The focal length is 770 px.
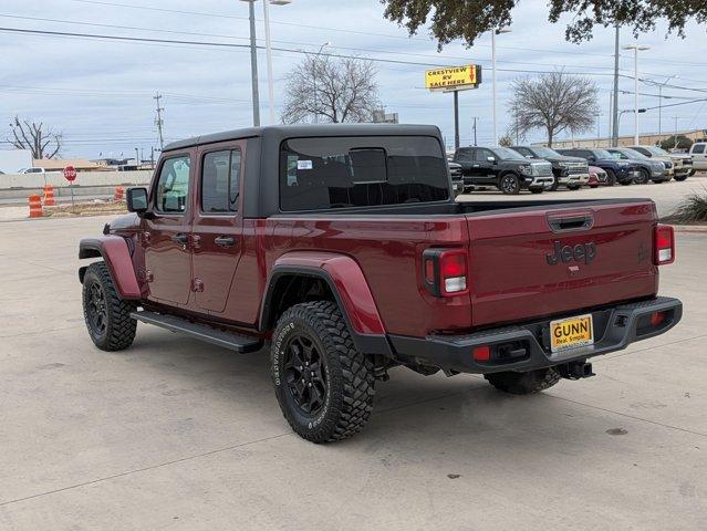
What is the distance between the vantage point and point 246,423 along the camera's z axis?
4910mm

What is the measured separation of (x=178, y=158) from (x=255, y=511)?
10.8ft

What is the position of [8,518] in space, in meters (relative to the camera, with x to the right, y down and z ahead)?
(-1.63, 1.19, 3.63)

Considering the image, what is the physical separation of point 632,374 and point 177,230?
3557mm

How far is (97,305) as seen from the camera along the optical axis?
23.2 feet

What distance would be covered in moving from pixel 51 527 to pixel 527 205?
3.11 metres

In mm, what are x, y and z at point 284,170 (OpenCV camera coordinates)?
(-448, -618, 5023)

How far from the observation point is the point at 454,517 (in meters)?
3.47

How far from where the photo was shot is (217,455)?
435 centimetres

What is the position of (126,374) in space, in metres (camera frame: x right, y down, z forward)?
(-1.83, 0.88, 6.21)

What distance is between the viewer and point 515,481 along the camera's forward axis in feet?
12.6

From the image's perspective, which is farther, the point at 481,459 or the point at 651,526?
the point at 481,459

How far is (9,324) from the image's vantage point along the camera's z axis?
845 centimetres

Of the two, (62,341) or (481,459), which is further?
(62,341)

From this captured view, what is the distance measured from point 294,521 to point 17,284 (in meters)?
9.29

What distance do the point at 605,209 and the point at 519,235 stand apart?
658 mm

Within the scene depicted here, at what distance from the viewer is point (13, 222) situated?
25828 mm

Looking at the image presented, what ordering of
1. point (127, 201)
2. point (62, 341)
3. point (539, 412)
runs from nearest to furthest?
1. point (539, 412)
2. point (127, 201)
3. point (62, 341)

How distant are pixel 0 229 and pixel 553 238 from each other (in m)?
22.4

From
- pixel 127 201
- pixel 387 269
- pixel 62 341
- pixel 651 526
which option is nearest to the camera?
pixel 651 526

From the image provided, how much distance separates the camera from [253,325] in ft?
16.5

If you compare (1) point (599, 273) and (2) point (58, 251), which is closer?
(1) point (599, 273)

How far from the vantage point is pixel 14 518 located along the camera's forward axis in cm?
363
